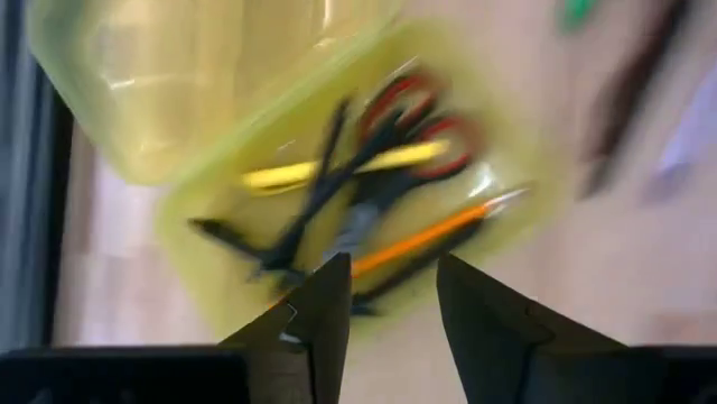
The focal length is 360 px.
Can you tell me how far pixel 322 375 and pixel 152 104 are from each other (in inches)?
10.78

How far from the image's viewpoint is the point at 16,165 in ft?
0.874

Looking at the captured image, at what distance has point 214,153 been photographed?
25.9 centimetres

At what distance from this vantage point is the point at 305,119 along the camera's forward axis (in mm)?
249

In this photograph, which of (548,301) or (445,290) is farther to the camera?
(548,301)

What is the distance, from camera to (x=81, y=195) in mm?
276

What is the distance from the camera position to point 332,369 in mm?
76

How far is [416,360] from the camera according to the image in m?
0.241

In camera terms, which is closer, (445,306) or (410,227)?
(445,306)

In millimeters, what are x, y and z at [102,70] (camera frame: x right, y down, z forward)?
(-199, -104, 275)

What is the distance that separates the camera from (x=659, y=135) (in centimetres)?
22.2

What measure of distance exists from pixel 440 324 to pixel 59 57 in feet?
1.058

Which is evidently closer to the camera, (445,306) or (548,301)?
(445,306)

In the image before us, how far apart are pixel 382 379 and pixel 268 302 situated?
0.094 m

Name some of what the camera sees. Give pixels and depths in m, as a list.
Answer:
- orange pencil (431, 229): 0.236 m
- yellow pencil (285, 175): 0.240 m

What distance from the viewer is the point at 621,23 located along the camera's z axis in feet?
0.744

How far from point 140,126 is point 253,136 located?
0.095 metres

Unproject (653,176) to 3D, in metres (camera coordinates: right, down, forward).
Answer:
(0.181, -0.018, 0.223)
